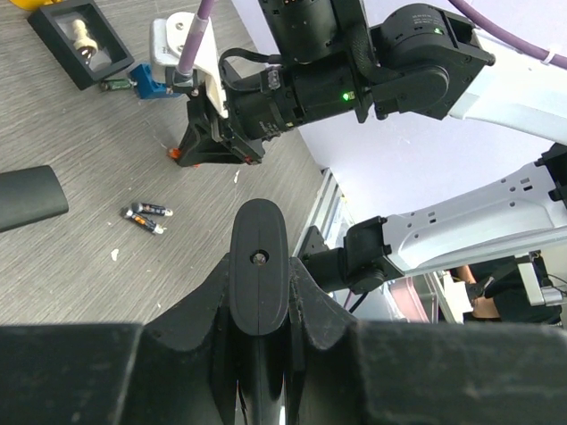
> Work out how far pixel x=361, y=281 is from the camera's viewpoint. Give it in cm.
Approx. 52.6 cm
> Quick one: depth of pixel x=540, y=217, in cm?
Approx. 41.5 cm
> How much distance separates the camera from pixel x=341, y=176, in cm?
Approx. 84.4 cm
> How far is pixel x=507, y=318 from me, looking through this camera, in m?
Approx. 1.461 m
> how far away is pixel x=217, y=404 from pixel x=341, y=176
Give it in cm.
Approx. 79.3 cm
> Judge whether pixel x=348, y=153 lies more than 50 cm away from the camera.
Yes
